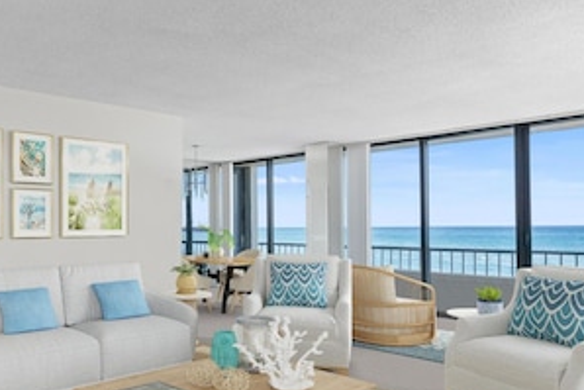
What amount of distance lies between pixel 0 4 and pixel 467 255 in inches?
326

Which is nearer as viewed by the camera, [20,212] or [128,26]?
[128,26]

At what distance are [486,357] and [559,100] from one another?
3.49 meters

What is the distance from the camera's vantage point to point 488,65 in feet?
15.3

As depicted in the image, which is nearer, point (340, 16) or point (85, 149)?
point (340, 16)

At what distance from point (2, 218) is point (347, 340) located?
3074 millimetres

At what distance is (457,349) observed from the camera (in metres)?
3.69

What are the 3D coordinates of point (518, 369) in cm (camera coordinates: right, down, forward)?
(122, 100, 332)

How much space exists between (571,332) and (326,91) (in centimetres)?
272

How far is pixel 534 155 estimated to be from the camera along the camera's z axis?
706 cm

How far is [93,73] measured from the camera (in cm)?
403

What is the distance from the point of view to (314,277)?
190 inches

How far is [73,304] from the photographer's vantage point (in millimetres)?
4099

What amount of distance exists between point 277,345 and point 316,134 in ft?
16.4

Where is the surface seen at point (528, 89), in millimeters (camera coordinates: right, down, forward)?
(1998, -912, 5521)

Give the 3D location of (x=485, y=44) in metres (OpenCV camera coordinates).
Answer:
(1.22, -1.00, 4.12)

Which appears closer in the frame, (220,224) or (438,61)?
(438,61)

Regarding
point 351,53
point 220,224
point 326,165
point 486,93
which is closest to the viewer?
point 351,53

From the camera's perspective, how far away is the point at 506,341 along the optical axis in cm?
364

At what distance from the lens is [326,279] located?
487 cm

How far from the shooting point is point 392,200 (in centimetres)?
1005

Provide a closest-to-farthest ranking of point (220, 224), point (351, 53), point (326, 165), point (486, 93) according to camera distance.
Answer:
point (351, 53), point (486, 93), point (326, 165), point (220, 224)

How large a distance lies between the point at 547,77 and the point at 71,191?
418 cm
